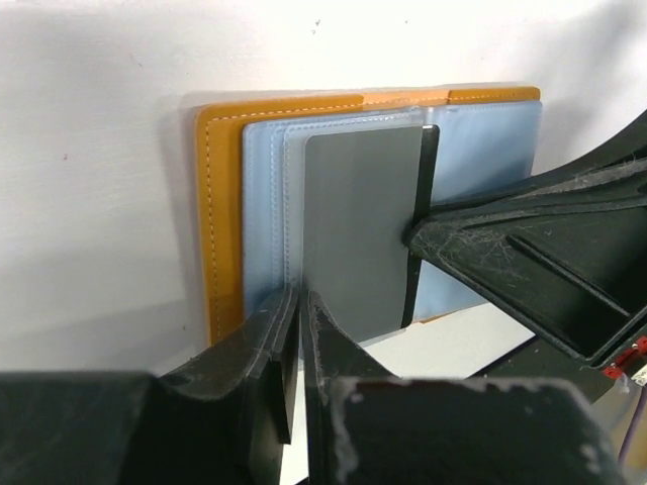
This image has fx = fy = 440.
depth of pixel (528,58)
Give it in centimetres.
19.4 centimetres.
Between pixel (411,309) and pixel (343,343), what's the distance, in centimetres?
10.1 centimetres.
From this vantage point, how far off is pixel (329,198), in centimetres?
14.5 centimetres.
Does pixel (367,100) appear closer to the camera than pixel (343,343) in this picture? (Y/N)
N.
